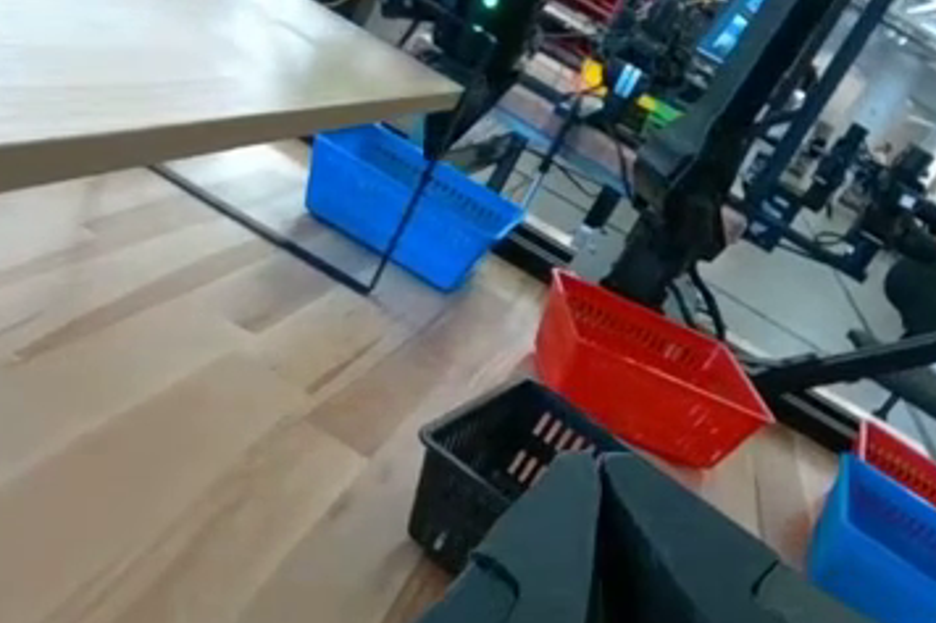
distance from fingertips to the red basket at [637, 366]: 0.436 m
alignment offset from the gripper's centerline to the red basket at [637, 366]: right by 0.054 m; down by 0.141 m
